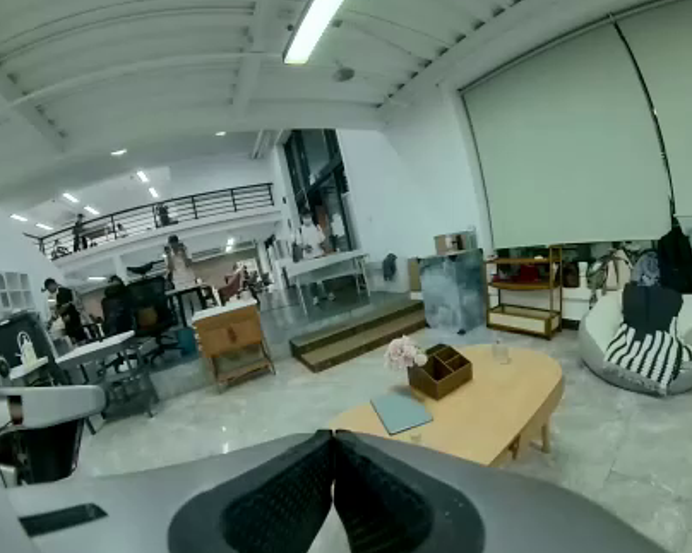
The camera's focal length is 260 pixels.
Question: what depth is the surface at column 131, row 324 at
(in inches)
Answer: The surface at column 131, row 324 sits about 98.7 in away.

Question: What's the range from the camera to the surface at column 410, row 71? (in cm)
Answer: Depth: 256.4 cm.

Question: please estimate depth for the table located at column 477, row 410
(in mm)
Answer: Close to 714 mm.

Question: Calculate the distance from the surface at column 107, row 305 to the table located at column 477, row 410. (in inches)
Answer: About 154.9 in.

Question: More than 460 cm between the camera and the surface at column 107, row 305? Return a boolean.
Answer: false

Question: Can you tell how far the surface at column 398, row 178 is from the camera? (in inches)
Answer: Maybe 140.3 in.

